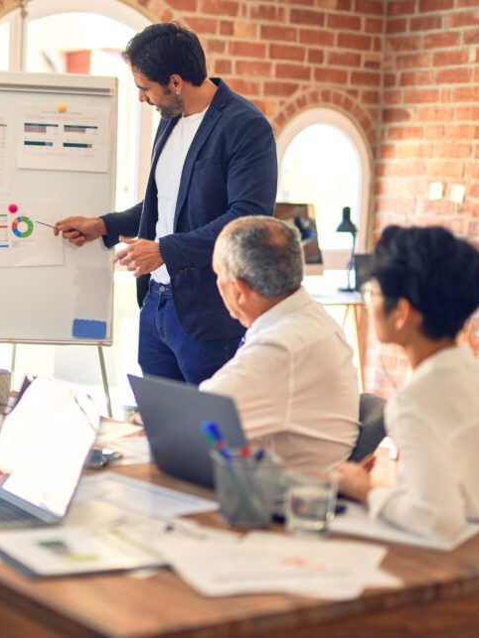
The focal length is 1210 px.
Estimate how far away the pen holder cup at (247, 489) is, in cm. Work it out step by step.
Edge pixels: (247, 451), (247, 529)
Physical span across the line of sight ≈ 11.9 cm
Span in the image = 529 − 451 = 78 px
Depth = focal length × physical span ÷ span in the image = 1210 × 11.9 ÷ 78 = 184.6 cm
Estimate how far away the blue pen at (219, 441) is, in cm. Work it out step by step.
Edge pixels: (206, 421), (227, 462)
Physical span across the line of sight ≈ 7.4 cm
Span in the image = √((227 − 206)² + (462 − 421)²) = 46 px
Depth = focal length × physical span ÷ span in the image = 1210 × 7.4 ÷ 46 = 194.7 cm
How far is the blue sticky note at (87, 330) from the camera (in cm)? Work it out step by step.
Edge pixels: (71, 328), (107, 331)
Physical span across the line of sight ≈ 12.6 cm
Span in the image = √((107 − 71)² + (331 − 328)²) = 36 px
Depth = focal length × physical span ÷ span in the image = 1210 × 12.6 ÷ 36 = 423.5 cm
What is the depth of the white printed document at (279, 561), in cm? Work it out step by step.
Edge pixels: (158, 549), (385, 555)
Physical span across the line of sight ≈ 31.0 cm
Span in the image = √((385 − 158)² + (555 − 549)²) = 227 px
Depth = focal length × physical span ÷ span in the image = 1210 × 31.0 ÷ 227 = 165.2 cm
